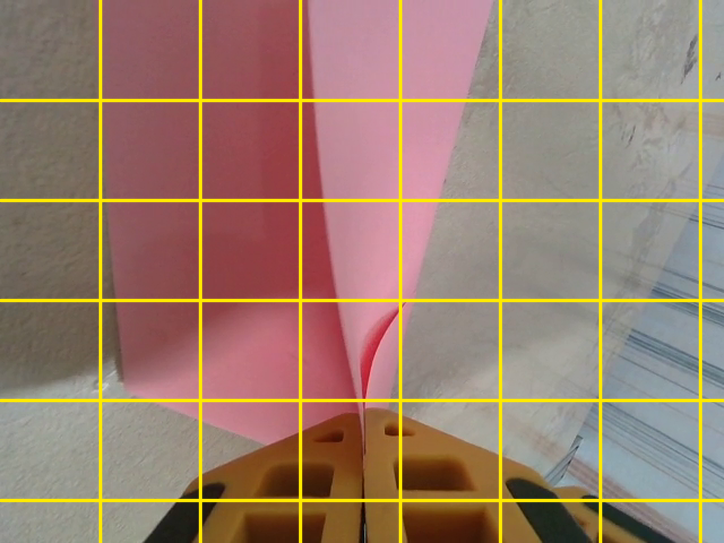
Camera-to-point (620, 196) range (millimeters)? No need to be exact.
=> 291 mm.
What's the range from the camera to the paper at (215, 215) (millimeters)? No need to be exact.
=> 88 mm.
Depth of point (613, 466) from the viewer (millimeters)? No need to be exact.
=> 642 mm.
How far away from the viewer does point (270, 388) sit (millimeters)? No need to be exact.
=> 121 mm.
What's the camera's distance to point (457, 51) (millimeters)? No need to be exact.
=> 122 mm.
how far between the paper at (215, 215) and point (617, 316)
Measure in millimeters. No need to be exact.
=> 488 mm.
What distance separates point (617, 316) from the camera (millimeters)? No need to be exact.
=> 464 mm.
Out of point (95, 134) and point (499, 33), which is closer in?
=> Point (95, 134).
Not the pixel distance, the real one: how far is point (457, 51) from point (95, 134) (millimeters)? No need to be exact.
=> 95 mm.
